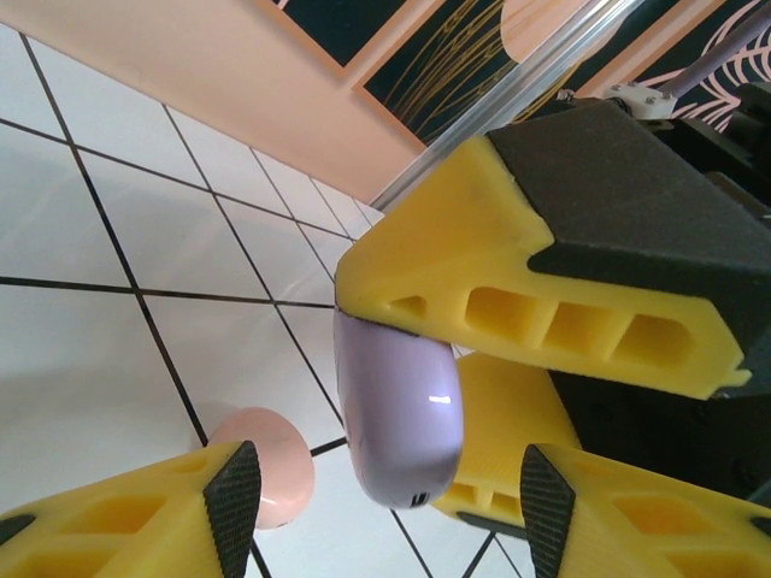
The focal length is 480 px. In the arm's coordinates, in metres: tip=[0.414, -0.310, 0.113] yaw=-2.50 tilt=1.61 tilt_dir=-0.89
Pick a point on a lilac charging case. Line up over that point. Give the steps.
Lilac charging case: at (398, 411)
Where the gripper would land: (390, 465)
Gap right in the image ≈ -0.012 m
Gap up in the image ≈ -0.004 m
Image right, in the arm's axes = (cos(yaw), sin(yaw)) = (cos(-2.50), sin(-2.50)) = (-0.801, -0.598)
Image up, in the arm's axes = (-sin(yaw), cos(yaw)) = (0.598, -0.801)
Move = gap right × image right + gap up × image up = -0.012 × (-0.801, -0.598) + (-0.004) × (0.598, -0.801) = (0.007, 0.010) m
Target = tip + move = (0.414, -0.310) + (0.007, 0.010) = (0.421, -0.300) m
Length of the move = √(0.007² + 0.010²) = 0.012 m
Lined up to begin with (within 0.02 m)? 0.012 < 0.02, so yes
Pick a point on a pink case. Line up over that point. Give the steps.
Pink case: at (272, 464)
Where the gripper would land: (390, 465)
Gap right in the image ≈ 0.018 m (measured parallel to the ground, though from here the point appears left of the landing spot)
Gap up in the image ≈ 0.075 m
Image right, in the arm's axes = (cos(yaw), sin(yaw)) = (cos(-2.50), sin(-2.50)) = (-0.801, -0.598)
Image up, in the arm's axes = (-sin(yaw), cos(yaw)) = (0.598, -0.801)
Move = gap right × image right + gap up × image up = 0.018 × (-0.801, -0.598) + 0.075 × (0.598, -0.801) = (0.030, -0.071) m
Target = tip + move = (0.414, -0.310) + (0.030, -0.071) = (0.444, -0.381) m
Length of the move = √(0.030² + (-0.071)²) = 0.077 m
Lined up to begin with (within 0.02 m)? 0.077 ≥ 0.02, so no
